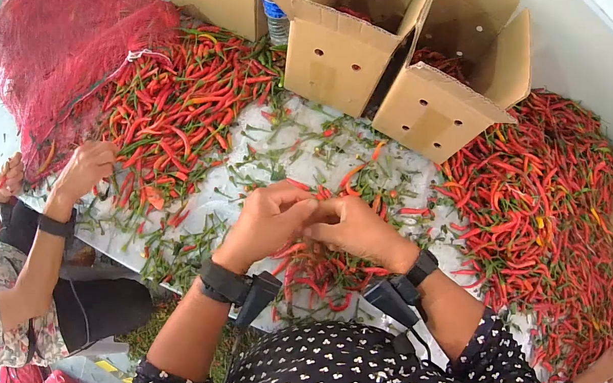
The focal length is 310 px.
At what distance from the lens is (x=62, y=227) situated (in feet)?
1.290

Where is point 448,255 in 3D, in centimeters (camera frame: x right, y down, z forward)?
(25.8, 10.9, 51.3)

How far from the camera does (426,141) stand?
0.501m

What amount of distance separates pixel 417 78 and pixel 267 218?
26.5 cm

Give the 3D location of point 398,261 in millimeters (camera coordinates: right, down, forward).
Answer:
(102, 76, 329)

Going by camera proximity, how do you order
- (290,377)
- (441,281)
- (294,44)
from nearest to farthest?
(290,377) < (441,281) < (294,44)

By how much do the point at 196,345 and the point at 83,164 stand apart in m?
0.345

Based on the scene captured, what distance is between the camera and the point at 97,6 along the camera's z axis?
509 millimetres

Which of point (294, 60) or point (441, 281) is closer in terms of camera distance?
point (441, 281)

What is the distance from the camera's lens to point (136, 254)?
0.456 metres

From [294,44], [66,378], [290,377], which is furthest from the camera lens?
[66,378]

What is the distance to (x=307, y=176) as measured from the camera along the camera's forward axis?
52.1cm

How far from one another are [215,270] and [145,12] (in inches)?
22.25

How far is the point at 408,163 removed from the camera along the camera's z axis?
55.0 centimetres

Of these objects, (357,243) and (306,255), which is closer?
(357,243)

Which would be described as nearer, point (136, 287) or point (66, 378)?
point (136, 287)

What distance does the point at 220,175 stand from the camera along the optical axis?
0.509m

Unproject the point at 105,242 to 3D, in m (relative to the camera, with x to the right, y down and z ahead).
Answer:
(-0.348, 0.080, 0.454)

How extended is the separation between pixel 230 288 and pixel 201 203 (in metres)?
0.221

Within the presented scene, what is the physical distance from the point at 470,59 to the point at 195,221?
62.5 cm

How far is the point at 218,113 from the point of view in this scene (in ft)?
1.708

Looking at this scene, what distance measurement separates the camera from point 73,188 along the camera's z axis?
393mm

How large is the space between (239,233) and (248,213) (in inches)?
0.94
